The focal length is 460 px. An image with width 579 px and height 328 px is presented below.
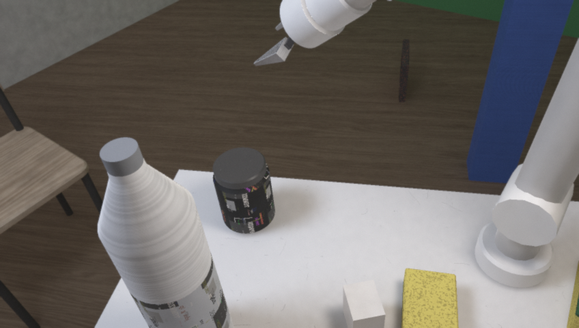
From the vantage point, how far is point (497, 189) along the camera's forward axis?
6.231 feet

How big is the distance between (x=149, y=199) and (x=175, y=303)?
0.120 meters

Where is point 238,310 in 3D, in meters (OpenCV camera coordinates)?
(-0.066, 0.190, 0.602)

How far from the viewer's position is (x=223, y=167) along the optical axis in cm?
64.7

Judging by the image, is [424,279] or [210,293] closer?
[210,293]

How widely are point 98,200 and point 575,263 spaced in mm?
1420

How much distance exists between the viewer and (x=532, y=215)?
0.515m

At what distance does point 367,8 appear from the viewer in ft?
1.748

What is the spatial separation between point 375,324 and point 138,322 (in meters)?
0.303

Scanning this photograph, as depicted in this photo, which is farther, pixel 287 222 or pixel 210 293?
pixel 287 222

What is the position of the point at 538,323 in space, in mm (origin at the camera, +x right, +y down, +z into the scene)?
(299, 192, 558)

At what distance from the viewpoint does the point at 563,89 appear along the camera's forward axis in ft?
1.429

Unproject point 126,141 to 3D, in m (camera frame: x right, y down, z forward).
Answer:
(-0.132, -0.019, 0.376)

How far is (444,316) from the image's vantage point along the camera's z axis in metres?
0.539

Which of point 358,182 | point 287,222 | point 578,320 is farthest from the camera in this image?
point 358,182

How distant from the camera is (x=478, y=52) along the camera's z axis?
106.44 inches

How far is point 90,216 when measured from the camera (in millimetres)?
1969

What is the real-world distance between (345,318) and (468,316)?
15.0 centimetres

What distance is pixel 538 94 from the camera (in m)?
1.623

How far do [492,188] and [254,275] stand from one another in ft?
5.058

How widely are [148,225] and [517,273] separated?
1.478 ft

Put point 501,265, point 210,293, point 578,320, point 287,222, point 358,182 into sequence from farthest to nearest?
point 358,182 → point 287,222 → point 501,265 → point 578,320 → point 210,293
